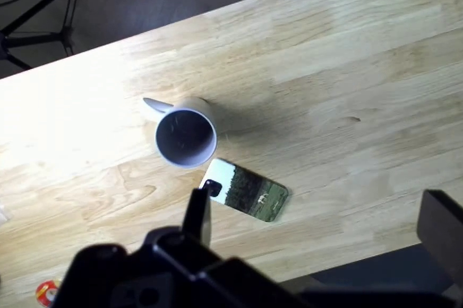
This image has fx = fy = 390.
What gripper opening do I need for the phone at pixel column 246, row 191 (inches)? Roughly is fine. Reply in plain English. Maybe 3in.
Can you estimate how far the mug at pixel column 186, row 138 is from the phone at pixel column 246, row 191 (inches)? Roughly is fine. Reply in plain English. I'd say 6in.
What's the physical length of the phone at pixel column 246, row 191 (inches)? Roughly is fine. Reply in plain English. 6in, roughly.
